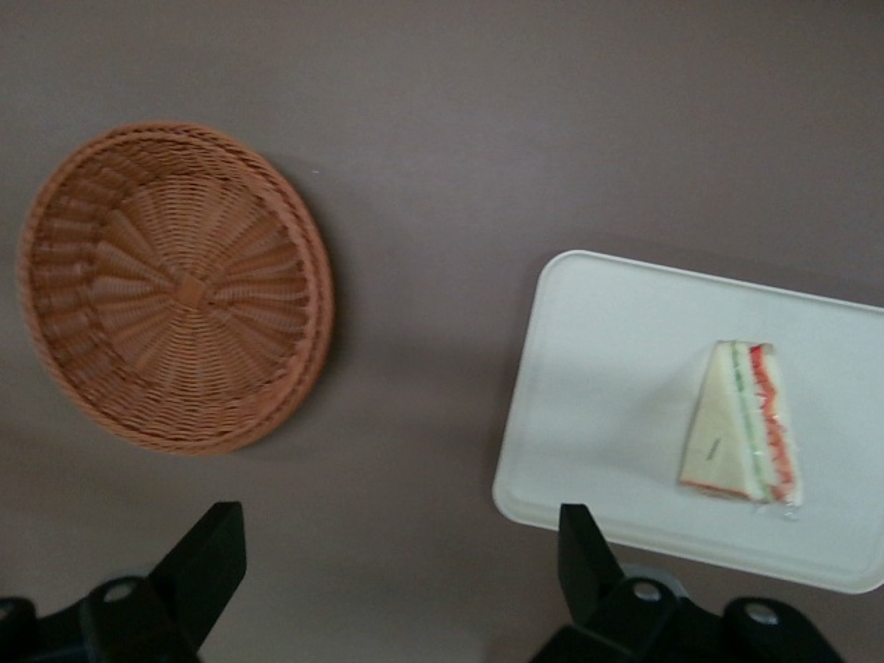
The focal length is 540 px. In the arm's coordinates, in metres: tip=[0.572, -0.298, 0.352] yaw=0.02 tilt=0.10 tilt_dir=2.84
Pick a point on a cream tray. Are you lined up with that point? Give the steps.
Cream tray: at (608, 359)
Spot straight below the gripper: (466, 344)
Offset right in the picture ≈ 0.131 m
Offset up in the picture ≈ -0.015 m
Picture right, in the arm's axes = (cos(yaw), sin(yaw)) = (cos(0.02), sin(0.02)) = (1.000, 0.020)
Picture up, in the arm's axes = (-sin(yaw), cos(yaw)) = (-0.020, 1.000)
Move = offset right × picture right + offset up × picture up = 0.131 × (1.000, 0.020) + (-0.015) × (-0.020, 1.000) = (0.131, -0.012) m
Target = tip + move = (0.572, -0.298) + (0.131, -0.012) = (0.703, -0.310) m
Distance to move = √(0.131² + (-0.012)²) = 0.132 m
Lined up (within 0.02 m)? 0.132 ≥ 0.02, so no
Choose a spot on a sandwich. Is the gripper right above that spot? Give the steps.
Sandwich: at (746, 424)
Spot straight below the gripper: (466, 344)
Offset right in the picture ≈ 0.243 m
Offset up in the picture ≈ -0.065 m
Picture right, in the arm's axes = (cos(yaw), sin(yaw)) = (cos(0.02), sin(0.02)) = (1.000, 0.020)
Picture up, in the arm's axes = (-sin(yaw), cos(yaw)) = (-0.020, 1.000)
Move = offset right × picture right + offset up × picture up = 0.243 × (1.000, 0.020) + (-0.065) × (-0.020, 1.000) = (0.244, -0.060) m
Target = tip + move = (0.572, -0.298) + (0.244, -0.060) = (0.816, -0.358) m
Distance to move = √(0.244² + (-0.060)²) = 0.251 m
Lined up (within 0.02 m)? 0.251 ≥ 0.02, so no
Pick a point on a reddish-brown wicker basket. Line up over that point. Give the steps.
Reddish-brown wicker basket: at (177, 286)
Spot straight below the gripper: (466, 344)
Offset right in the picture ≈ -0.275 m
Offset up in the picture ≈ 0.058 m
Picture right, in the arm's axes = (cos(yaw), sin(yaw)) = (cos(0.02), sin(0.02)) = (1.000, 0.020)
Picture up, in the arm's axes = (-sin(yaw), cos(yaw)) = (-0.020, 1.000)
Move = offset right × picture right + offset up × picture up = -0.275 × (1.000, 0.020) + 0.058 × (-0.020, 1.000) = (-0.276, 0.053) m
Target = tip + move = (0.572, -0.298) + (-0.276, 0.053) = (0.296, -0.245) m
Distance to move = √((-0.276)² + 0.053²) = 0.281 m
Already lined up (within 0.02 m)? 0.281 ≥ 0.02, so no
